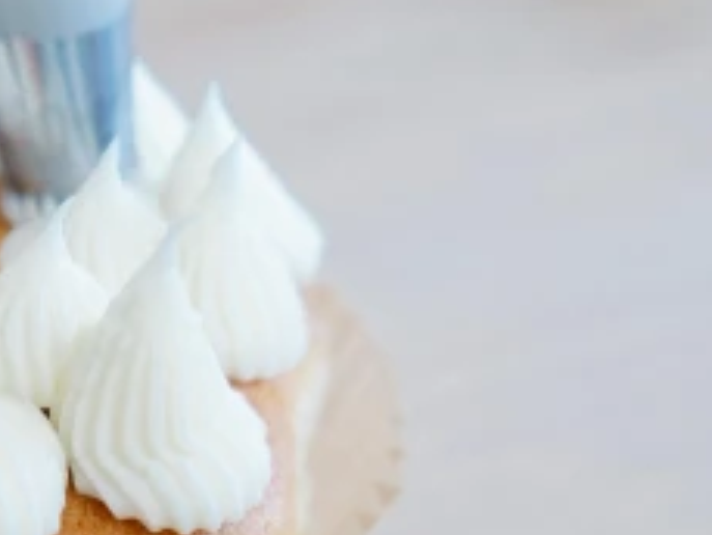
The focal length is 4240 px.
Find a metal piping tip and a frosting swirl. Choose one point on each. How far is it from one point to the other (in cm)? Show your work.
Metal piping tip: at (41, 23), depth ≈ 34.4 cm
Frosting swirl: at (160, 415), depth ≈ 33.0 cm
Offset across the image ≈ 3.2 cm
Depth offset = 34.4 − 33.0 = 1.4 cm
Distance = √(offset across the image² + depth offset²) = √(3.2² + 1.4²) = 3.5 cm
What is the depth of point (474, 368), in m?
0.409
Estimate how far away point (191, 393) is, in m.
0.330
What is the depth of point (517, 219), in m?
0.434
